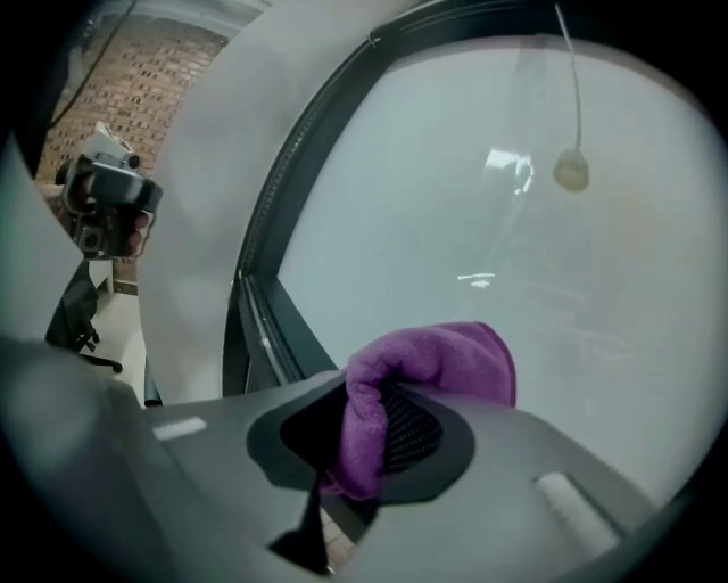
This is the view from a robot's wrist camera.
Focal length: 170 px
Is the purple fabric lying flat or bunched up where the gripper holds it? Bunched up.
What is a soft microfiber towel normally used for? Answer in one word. Cleaning
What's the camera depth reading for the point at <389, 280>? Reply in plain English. The point at <389, 280> is at a depth of 21.1 cm.
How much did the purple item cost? I can't tell its price from a photo.
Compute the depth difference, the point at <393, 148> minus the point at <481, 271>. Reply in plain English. Relative to the point at <481, 271>, the point at <393, 148> is further back by 8.4 cm.
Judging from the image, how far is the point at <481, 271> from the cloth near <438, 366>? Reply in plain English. Measured in 3D, the distance from the point at <481, 271> to the cloth near <438, 366> is 10.8 cm.
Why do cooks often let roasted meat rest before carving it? Resting helps the meat keep its juices when it is cut.
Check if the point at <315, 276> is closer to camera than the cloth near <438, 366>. no
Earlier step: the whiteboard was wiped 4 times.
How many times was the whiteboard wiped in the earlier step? 4 times.
